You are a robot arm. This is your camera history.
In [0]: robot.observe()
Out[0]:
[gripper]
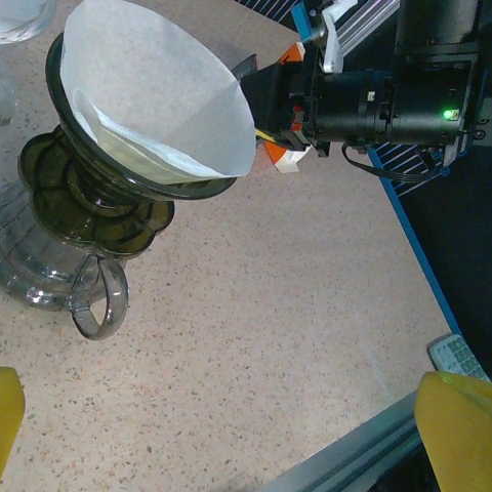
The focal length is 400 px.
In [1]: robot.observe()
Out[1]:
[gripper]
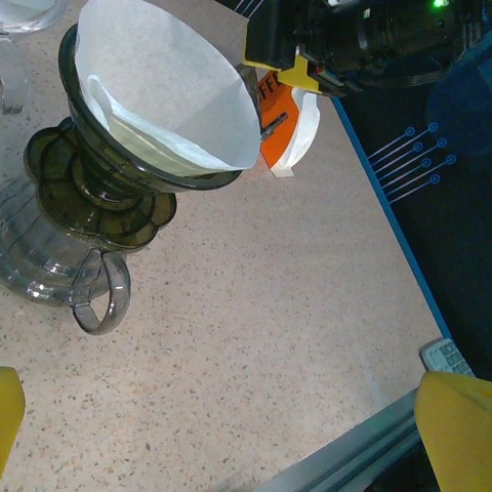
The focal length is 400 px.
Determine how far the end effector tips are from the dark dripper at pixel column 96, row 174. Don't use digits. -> Fifteen centimetres.
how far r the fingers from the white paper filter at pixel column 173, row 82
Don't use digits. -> Nineteen centimetres.
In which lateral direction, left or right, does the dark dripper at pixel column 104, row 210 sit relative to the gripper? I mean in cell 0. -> Left.
